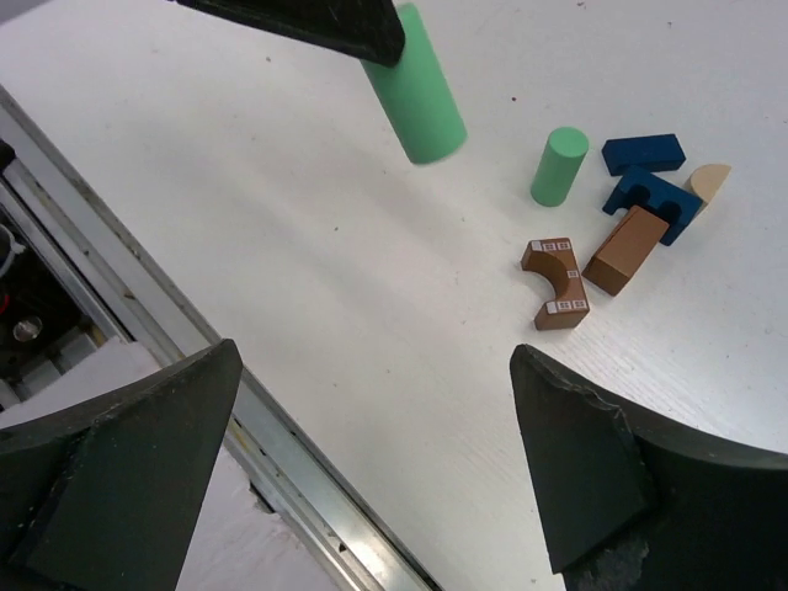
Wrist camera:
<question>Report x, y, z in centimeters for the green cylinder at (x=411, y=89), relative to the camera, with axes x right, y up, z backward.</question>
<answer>(0.7, 8.6, -19.2)</answer>
